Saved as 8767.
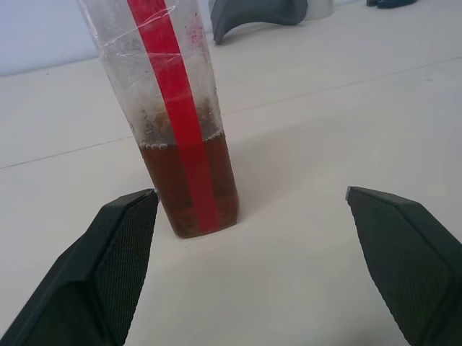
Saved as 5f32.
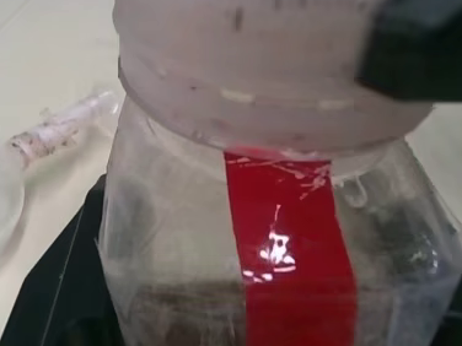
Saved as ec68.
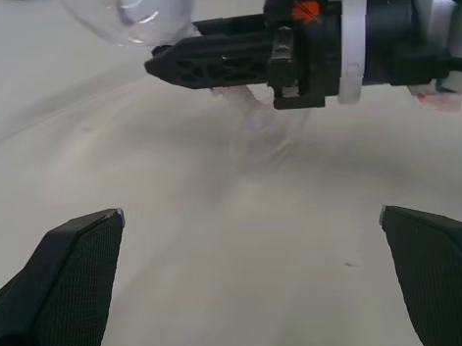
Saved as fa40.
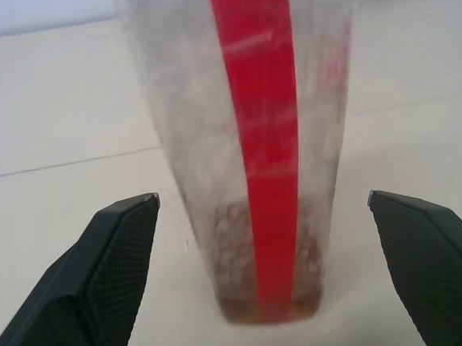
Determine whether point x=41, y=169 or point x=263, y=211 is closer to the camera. Point x=263, y=211.
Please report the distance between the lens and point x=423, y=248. Approximately 2.8 inches.
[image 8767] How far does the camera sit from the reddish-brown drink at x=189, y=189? Approximately 5.9 inches.
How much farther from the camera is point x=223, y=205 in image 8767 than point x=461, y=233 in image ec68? 3.5 inches.
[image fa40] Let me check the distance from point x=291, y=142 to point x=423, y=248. Approximately 1.6 inches.
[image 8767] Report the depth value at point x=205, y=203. Approximately 6.2 inches.
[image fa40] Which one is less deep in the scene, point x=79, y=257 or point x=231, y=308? Point x=79, y=257.
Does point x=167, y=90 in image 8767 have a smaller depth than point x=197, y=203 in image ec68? Yes.
